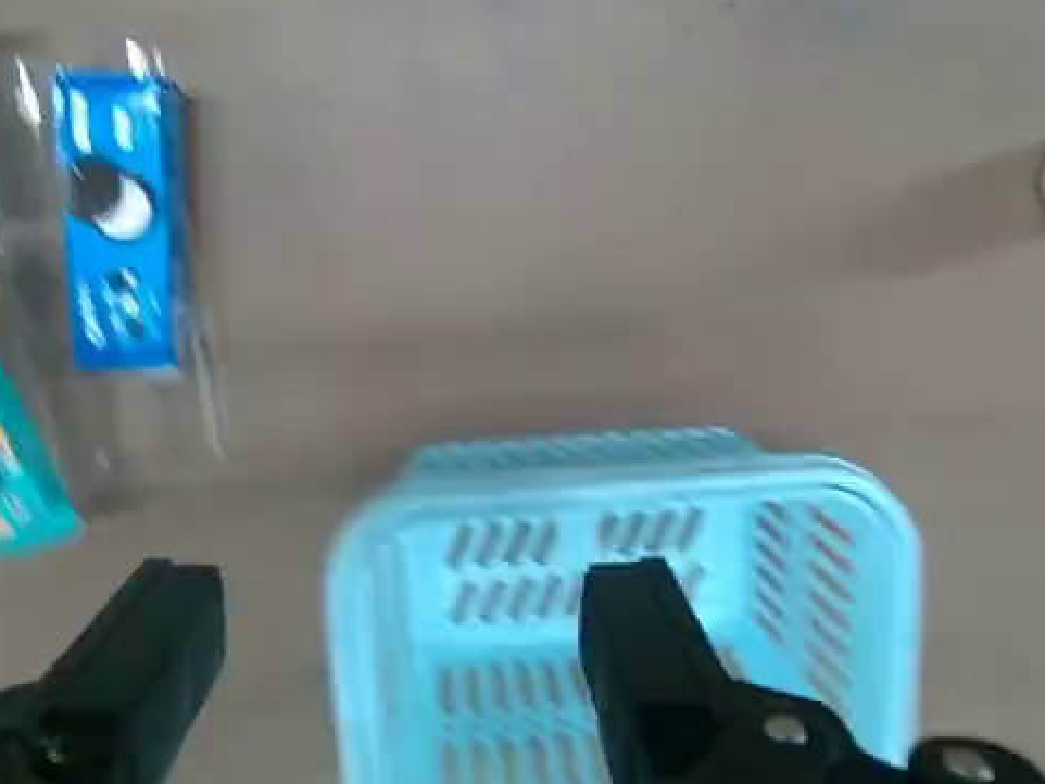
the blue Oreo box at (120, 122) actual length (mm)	179
